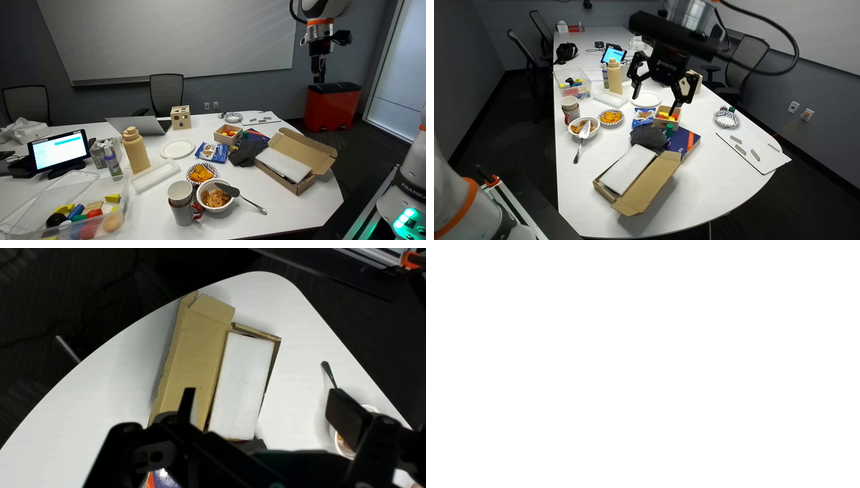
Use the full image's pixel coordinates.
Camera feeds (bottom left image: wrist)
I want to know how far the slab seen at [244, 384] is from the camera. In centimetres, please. 54.1cm
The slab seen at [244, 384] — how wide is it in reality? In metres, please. 0.112m
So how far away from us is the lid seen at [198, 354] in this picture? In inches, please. 19.4in
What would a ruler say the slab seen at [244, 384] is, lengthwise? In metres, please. 0.228m
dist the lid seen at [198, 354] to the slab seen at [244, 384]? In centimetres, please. 12.7cm
